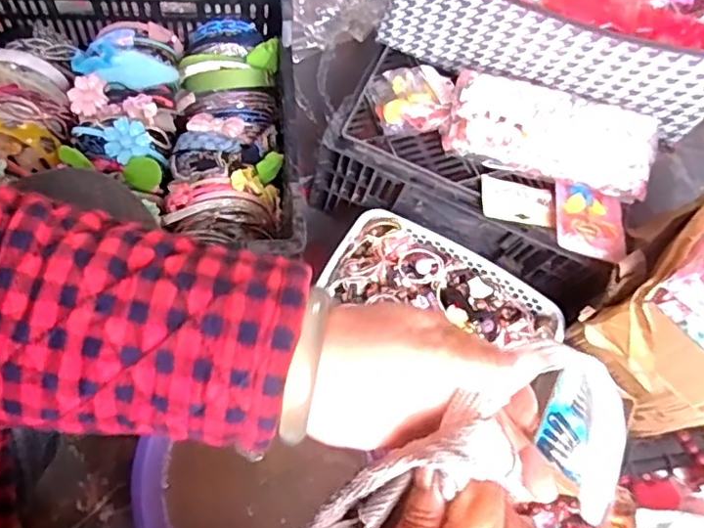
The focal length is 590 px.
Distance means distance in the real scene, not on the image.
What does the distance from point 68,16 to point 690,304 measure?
32.93 inches

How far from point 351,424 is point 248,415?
58 millimetres

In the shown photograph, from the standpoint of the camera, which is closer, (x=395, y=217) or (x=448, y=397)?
(x=448, y=397)

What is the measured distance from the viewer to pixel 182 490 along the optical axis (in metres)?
0.998

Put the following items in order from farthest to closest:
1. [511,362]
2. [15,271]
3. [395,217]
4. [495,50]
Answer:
[395,217] → [495,50] → [511,362] → [15,271]

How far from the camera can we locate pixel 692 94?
2.309 feet

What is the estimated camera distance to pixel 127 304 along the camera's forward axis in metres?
0.264

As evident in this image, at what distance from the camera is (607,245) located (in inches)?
28.57

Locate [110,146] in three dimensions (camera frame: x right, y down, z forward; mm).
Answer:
(-311, -151, 714)

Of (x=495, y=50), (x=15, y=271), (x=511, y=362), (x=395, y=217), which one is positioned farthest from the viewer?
(x=395, y=217)

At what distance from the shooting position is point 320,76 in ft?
3.149

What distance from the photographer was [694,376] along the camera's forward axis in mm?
664

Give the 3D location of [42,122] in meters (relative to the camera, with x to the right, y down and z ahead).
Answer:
(-0.406, -0.184, 0.712)

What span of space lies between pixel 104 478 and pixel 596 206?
2.256 feet

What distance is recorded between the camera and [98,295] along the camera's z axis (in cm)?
26.2

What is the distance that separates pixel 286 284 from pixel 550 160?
519 millimetres

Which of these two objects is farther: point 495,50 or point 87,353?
point 495,50

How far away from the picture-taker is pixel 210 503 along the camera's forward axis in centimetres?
98.8

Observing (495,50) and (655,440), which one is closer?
(495,50)

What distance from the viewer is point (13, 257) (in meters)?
0.261

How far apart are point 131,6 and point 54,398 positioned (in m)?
0.677

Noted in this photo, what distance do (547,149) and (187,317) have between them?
0.552 m

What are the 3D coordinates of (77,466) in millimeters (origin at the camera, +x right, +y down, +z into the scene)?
(-348, 255, 737)
